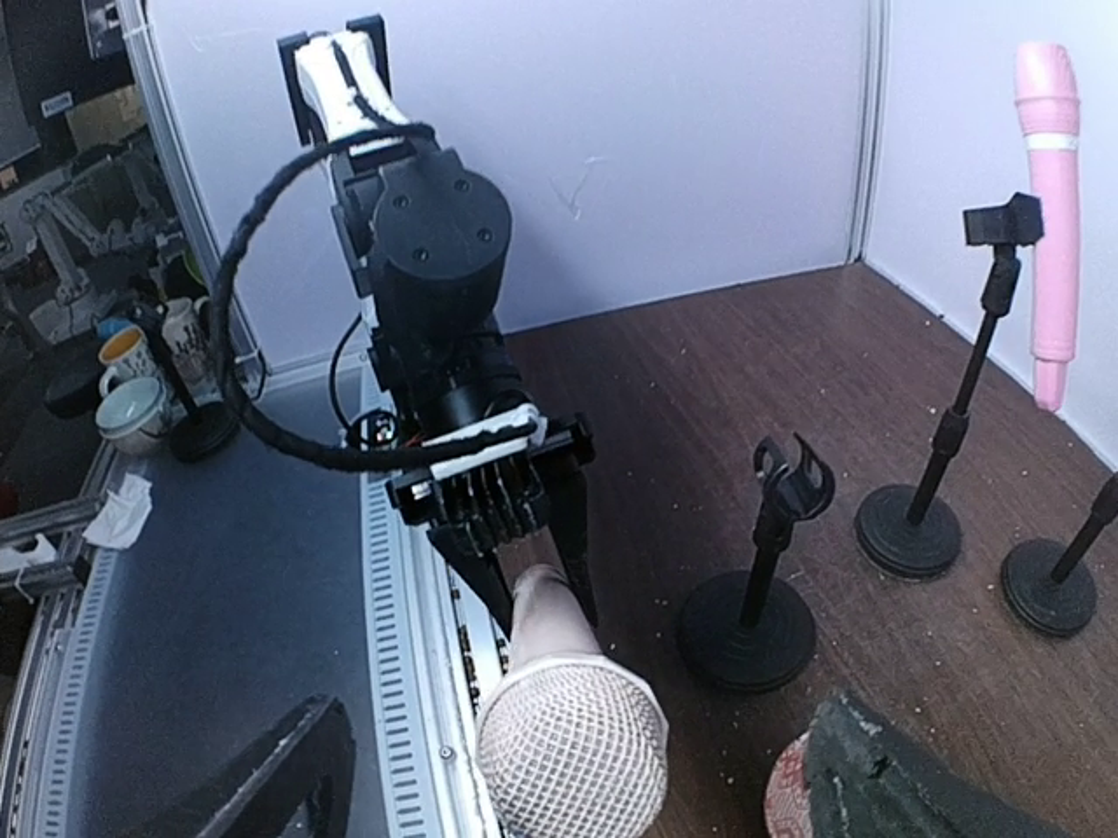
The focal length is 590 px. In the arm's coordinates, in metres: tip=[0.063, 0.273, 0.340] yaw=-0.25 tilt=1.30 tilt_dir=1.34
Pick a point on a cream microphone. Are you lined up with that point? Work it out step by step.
Cream microphone: at (572, 728)
Where the gripper would land if lowered straight down: (590, 785)
Gap right in the image ≈ -0.004 m
Gap up in the image ≈ 0.015 m
Image right, in the arm's axes = (cos(yaw), sin(yaw)) = (cos(-0.25), sin(-0.25)) = (0.969, -0.247)
Image up, in the arm's axes = (-sin(yaw), cos(yaw)) = (0.247, 0.969)
Move = gap right × image right + gap up × image up = -0.004 × (0.969, -0.247) + 0.015 × (0.247, 0.969) = (0.000, 0.016) m
Goal = tip + move = (0.063, 0.273) + (0.000, 0.016) = (0.063, 0.289) m
Distance to move = √(0.000² + 0.016²) = 0.016 m
Lined up (within 0.02 m)? 0.016 < 0.02, so yes
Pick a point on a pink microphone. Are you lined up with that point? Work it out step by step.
Pink microphone: at (1057, 166)
Where the gripper would land if lowered straight down: (590, 785)
Gap right in the image ≈ 0.295 m
Gap up in the image ≈ 0.247 m
Image right, in the arm's axes = (cos(yaw), sin(yaw)) = (cos(-0.25), sin(-0.25)) = (0.969, -0.247)
Image up, in the arm's axes = (-sin(yaw), cos(yaw)) = (0.247, 0.969)
Move = gap right × image right + gap up × image up = 0.295 × (0.969, -0.247) + 0.247 × (0.247, 0.969) = (0.347, 0.166) m
Goal = tip + move = (0.063, 0.273) + (0.347, 0.166) = (0.410, 0.439) m
Distance to move = √(0.347² + 0.166²) = 0.385 m
Lined up (within 0.02 m)? 0.385 ≥ 0.02, so no
